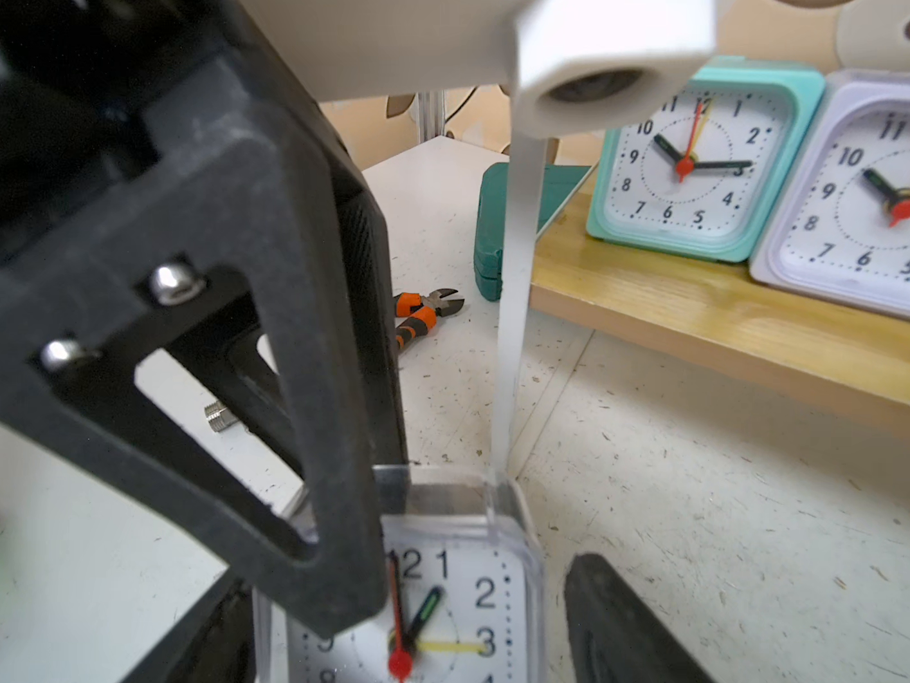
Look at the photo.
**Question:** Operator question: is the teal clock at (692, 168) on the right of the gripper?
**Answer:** yep

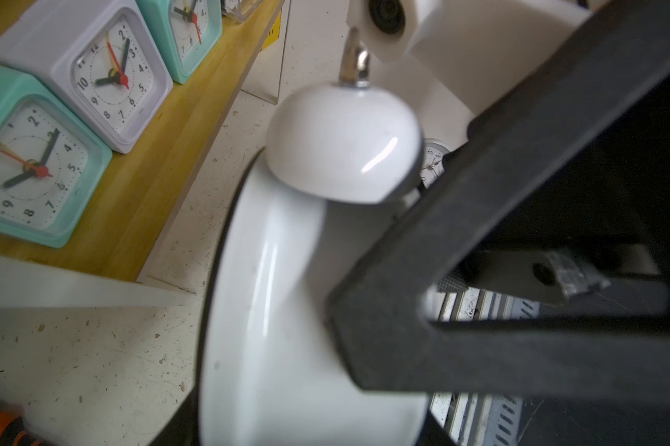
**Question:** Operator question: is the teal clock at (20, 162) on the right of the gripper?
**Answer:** nope

